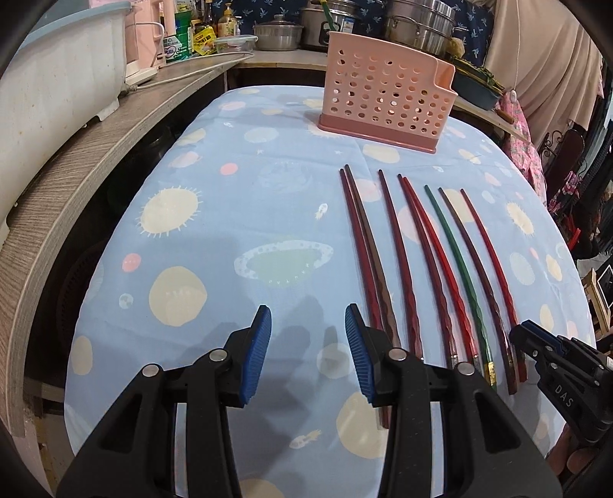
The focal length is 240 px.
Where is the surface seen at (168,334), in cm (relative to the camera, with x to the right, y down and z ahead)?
(-9.5, 5.9, 13.2)

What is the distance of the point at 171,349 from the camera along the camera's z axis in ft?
0.42

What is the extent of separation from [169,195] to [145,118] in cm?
10.2

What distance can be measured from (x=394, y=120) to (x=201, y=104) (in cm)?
40.2

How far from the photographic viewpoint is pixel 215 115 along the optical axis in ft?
1.03

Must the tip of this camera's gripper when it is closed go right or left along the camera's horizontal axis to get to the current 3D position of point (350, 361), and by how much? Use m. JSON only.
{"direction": "right", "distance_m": 0.028}

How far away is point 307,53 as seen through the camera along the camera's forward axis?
2.011 ft

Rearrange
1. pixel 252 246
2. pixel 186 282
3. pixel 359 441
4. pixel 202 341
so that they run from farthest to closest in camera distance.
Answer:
pixel 252 246
pixel 186 282
pixel 202 341
pixel 359 441

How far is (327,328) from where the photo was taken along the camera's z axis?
0.485ft

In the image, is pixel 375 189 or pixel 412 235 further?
pixel 375 189

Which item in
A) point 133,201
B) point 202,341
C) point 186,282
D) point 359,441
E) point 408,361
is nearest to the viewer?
point 408,361

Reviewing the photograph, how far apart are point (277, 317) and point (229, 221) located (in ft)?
0.31

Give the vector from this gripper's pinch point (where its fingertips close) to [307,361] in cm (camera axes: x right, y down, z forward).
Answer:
(0.0, 3.5, 0.4)

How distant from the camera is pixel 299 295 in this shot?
0.16 meters

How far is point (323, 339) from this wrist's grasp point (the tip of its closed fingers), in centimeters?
2.9

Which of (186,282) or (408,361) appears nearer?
(408,361)

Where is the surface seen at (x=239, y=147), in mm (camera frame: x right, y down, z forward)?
(-83, -122, 259)

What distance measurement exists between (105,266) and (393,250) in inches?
10.04

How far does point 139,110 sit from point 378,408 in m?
0.39

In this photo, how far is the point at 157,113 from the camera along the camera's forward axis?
0.682 feet

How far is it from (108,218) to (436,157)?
2.146 ft

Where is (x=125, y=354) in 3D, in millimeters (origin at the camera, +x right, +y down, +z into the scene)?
(-129, 75, 117)

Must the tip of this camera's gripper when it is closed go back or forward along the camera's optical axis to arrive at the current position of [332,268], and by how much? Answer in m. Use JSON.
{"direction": "forward", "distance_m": 0.043}

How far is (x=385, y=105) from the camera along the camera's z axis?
25.6 centimetres

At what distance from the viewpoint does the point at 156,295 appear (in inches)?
5.78

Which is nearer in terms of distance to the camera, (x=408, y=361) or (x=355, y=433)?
(x=408, y=361)

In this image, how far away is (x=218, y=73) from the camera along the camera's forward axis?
1.111 ft
